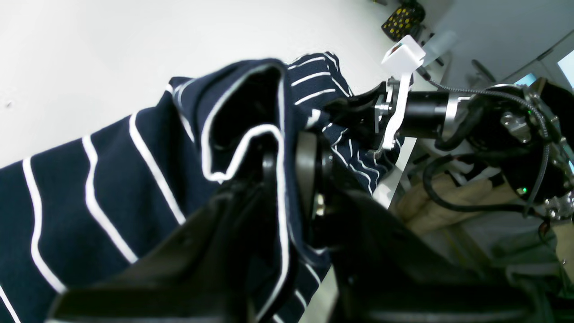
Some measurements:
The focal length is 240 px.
Comparing the spot at pixel <269, 171> with the spot at pixel <161, 263>, the nearer to the camera is the spot at pixel <161, 263>.
The segment joining the spot at pixel <161, 263> and the spot at pixel <212, 227> has a length of 1.6cm.
A string stretched from the spot at pixel <196, 241> to the spot at pixel <269, 171> would measure 4.1cm.
Between the spot at pixel <435, 45> and the spot at pixel <410, 21>, the more distant from the lens is the spot at pixel <435, 45>.
